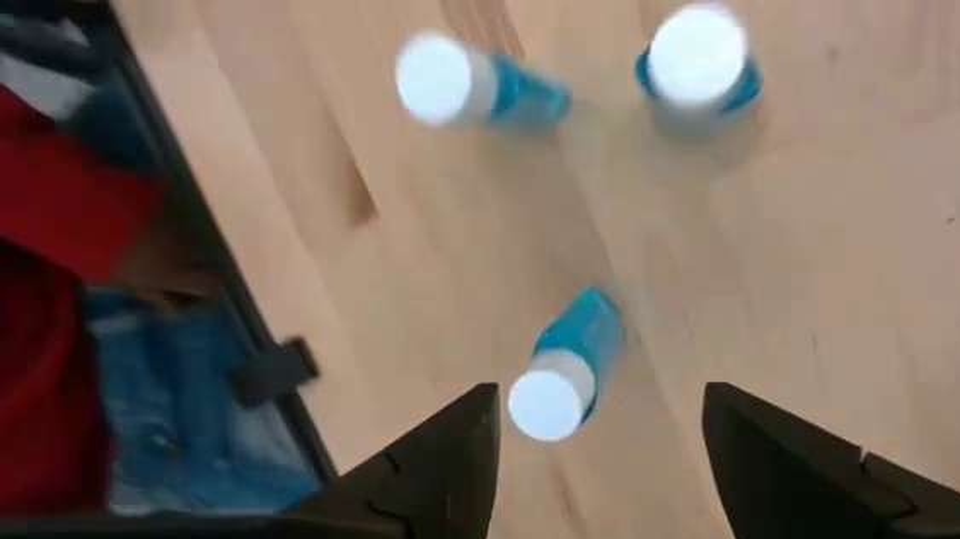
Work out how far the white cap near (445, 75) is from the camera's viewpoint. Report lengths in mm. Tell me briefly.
The distance between the lens and the white cap near (445, 75) is 144 millimetres.
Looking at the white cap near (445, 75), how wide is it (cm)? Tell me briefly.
The true width of the white cap near (445, 75) is 3 centimetres.
